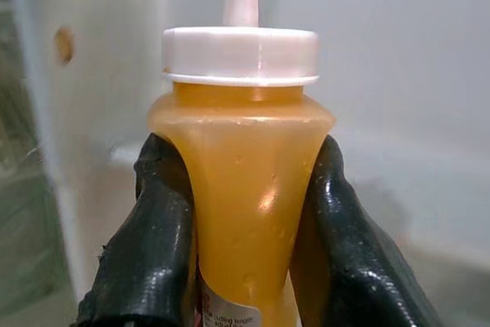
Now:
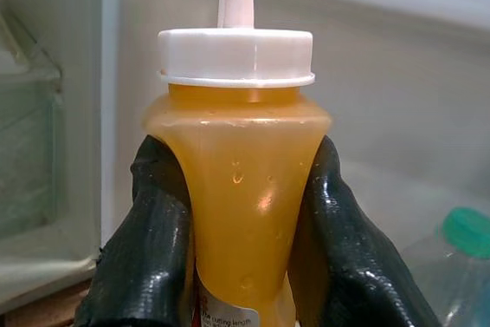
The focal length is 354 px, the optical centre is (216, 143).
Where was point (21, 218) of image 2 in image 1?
[26, 291]
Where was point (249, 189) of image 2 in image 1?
moved
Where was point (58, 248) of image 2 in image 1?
[63, 318]
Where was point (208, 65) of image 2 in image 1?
moved
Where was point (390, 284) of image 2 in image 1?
on the gripper
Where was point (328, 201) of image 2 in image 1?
on the gripper
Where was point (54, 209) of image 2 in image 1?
[56, 280]
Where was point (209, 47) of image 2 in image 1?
moved
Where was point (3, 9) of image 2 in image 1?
out of view
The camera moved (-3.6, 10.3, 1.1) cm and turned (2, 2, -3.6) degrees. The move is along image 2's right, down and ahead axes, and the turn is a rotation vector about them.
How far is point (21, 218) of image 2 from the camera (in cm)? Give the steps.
In image 1: (26, 291)
Lens distortion: small
With the camera's turn undone = (26, 291) rotated by (-2, -2, 3.6) degrees = (-3, 296)
Disparity in y = 296 - 218 = 78 px
Pixels from centre = 296 - 143 = 153 px
Depth = (focal length × move down - pixels from centre × move ahead) / disparity = (354 × 10.3 - 153 × 1.1) / 78 = (3646.2 - 168.3) / 78 = 3477.9 / 78 = 44.6 cm
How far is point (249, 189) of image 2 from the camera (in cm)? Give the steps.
In image 1: it moved, so can't triangulate
Estimated depth ≈ 6.8 cm
